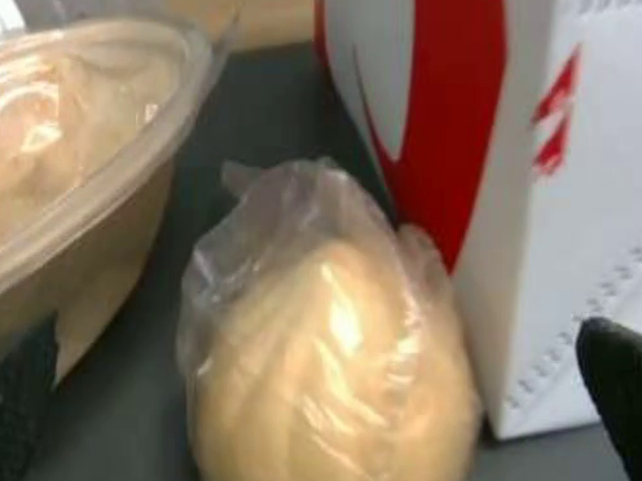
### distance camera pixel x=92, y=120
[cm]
Depth: 26.2 cm.

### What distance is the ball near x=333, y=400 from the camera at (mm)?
Approximately 145 mm.

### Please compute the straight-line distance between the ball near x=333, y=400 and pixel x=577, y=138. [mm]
My estimate is 70 mm.

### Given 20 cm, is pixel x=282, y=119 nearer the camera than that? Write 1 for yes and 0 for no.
0

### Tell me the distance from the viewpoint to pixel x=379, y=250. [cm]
Its depth is about 16.2 cm.

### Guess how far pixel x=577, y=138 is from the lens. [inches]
Approximately 5.8 in.

